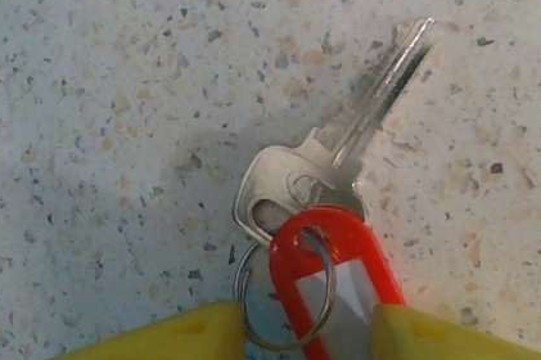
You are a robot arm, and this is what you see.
Prompt: In gripper-forward terms, how far away is the silver key seen at column 333, row 148 from the tips? Give it in centimeters. A rough figure will do. Digits only.
Response: 2

Prompt: How do I reposition the tool tip sideways and up or down so it's aimed at the silver key seen at column 333, row 148? Give it in centimeters. A rough figure will do.
Response: right 0, then up 3

